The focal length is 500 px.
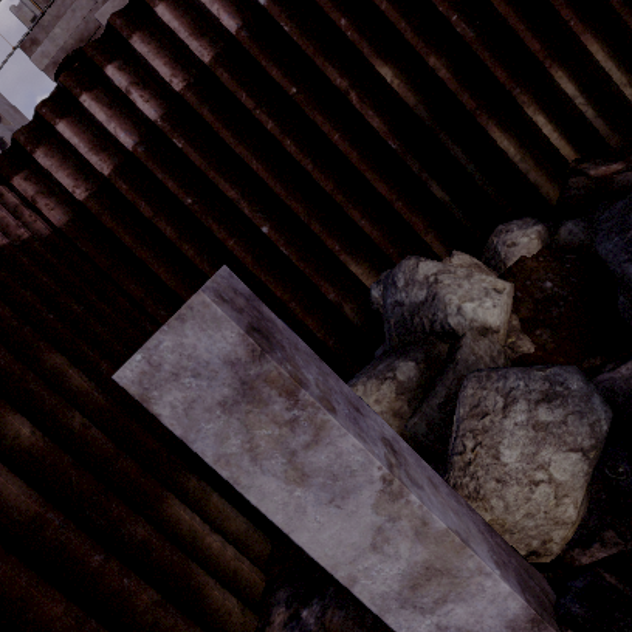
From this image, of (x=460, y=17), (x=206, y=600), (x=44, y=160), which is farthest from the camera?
(x=44, y=160)

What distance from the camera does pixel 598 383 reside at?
4129 mm

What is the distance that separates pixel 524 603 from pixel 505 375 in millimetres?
1367

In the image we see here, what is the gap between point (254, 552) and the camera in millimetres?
5467

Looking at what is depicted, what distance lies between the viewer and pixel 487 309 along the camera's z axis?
4.64 m

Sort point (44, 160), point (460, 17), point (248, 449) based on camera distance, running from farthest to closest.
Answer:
1. point (44, 160)
2. point (460, 17)
3. point (248, 449)

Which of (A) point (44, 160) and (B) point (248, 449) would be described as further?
(A) point (44, 160)

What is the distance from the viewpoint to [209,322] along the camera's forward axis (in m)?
2.22

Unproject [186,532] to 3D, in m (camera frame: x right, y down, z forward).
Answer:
(-1.25, 2.06, 4.84)

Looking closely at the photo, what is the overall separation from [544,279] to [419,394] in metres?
1.78

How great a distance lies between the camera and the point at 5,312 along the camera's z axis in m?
4.82

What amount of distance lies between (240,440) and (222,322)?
0.59 meters

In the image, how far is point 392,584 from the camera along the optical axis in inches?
103

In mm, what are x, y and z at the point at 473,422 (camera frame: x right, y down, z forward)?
(1064, 714, 3458)

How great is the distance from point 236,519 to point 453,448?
9.78 ft

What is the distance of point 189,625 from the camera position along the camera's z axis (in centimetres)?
405

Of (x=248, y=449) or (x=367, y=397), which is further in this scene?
(x=367, y=397)

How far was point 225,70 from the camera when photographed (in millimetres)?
6150

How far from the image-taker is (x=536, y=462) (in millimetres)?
3180

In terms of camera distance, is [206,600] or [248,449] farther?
[206,600]

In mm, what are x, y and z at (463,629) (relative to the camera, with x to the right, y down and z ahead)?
(759, 1613, 2687)

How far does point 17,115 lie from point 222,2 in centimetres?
5733

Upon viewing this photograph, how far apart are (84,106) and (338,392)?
225 inches
